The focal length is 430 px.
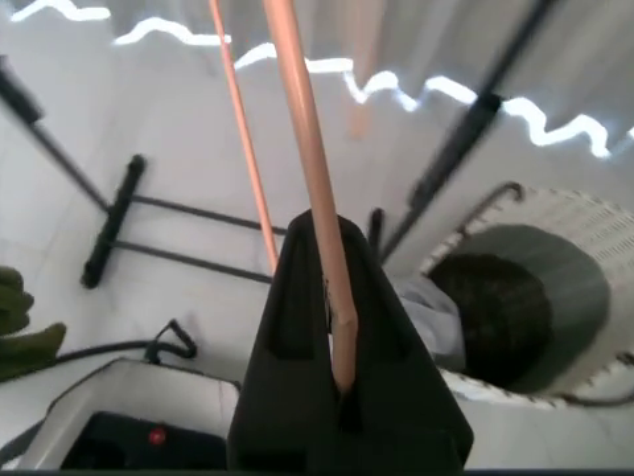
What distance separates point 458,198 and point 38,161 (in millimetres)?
1257

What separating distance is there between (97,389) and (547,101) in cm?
141.0

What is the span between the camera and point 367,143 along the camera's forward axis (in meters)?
1.332

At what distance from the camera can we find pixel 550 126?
4.485ft

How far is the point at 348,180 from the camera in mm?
1284

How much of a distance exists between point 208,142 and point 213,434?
84.9 cm

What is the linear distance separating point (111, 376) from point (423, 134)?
1.089 m

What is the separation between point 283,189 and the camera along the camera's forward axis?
1.256 metres

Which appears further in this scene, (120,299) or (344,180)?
(344,180)

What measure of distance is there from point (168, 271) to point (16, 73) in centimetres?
86.9

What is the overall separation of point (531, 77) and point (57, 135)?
141.8 cm

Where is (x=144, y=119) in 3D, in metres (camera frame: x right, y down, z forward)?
(-0.538, -0.368, 1.300)

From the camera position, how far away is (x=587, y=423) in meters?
1.097

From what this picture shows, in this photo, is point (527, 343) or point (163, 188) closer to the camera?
point (527, 343)

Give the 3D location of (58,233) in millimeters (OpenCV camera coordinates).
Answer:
(-725, -13, 1149)

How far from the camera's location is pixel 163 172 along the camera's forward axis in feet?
4.084

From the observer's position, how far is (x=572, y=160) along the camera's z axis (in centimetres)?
136.5

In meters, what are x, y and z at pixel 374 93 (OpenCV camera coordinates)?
(0.181, -0.463, 1.394)

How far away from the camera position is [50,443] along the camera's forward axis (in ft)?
2.390

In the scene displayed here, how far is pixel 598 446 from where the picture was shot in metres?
1.082
